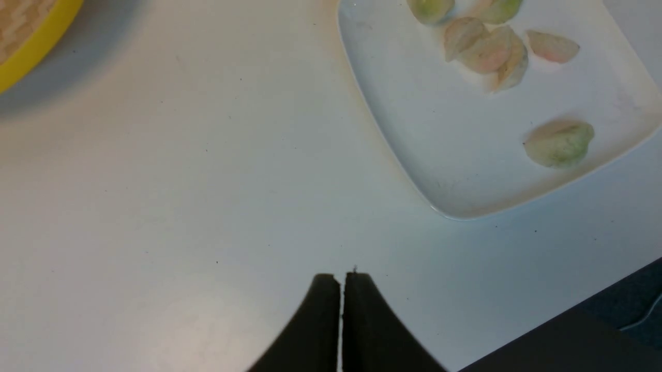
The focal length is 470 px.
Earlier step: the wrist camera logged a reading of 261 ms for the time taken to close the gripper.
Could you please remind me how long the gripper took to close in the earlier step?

The gripper took 261 ms to close.

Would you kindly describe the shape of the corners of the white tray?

Rounded.

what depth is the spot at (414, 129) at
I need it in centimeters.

40.5

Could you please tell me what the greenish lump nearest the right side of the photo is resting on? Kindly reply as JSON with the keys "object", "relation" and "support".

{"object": "greenish lump", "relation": "on", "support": "white tray"}

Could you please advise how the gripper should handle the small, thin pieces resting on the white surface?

Gently, with a light grip.

